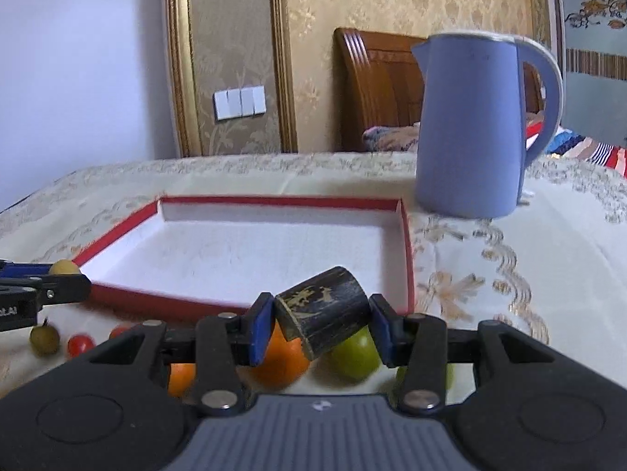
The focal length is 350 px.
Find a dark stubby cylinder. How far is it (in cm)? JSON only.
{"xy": [326, 308], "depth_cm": 12.6}
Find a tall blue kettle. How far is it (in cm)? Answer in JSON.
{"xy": [475, 158], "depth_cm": 38.1}
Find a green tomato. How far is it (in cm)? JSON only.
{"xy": [354, 358], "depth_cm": 19.1}
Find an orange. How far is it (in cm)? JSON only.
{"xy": [285, 362], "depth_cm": 18.9}
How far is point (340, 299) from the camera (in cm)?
13.0
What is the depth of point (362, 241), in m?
0.358
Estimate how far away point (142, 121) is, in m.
0.985
